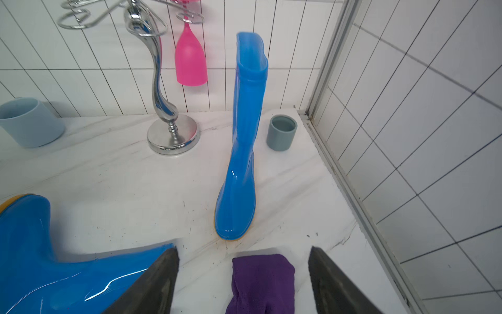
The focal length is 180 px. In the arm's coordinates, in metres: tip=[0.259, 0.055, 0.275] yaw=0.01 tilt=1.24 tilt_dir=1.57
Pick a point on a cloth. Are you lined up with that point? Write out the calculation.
Cloth: pixel (263, 283)
Spot straight below the gripper: below the picture
Gap right in the picture ≈ 0.030 m
Gap up in the picture ≈ 0.031 m
Picture right, in the arm's axes = (cos(yaw), sin(yaw)) = (cos(0.01), sin(0.01)) = (1.000, 0.010)
Picture up, in the arm's axes = (-sin(yaw), cos(yaw)) = (-0.010, 1.000)
Move = gap right × picture right + gap up × picture up = 0.030 × (1.000, 0.010) + 0.031 × (-0.010, 1.000) = (0.030, 0.031) m
Goal = tip + move = (0.259, 0.055) + (0.030, 0.031) = (0.289, 0.086) m
Distance to move = √(0.030² + 0.031²) = 0.043 m
Lined up (within 0.02 m)? 0.043 ≥ 0.02, so no
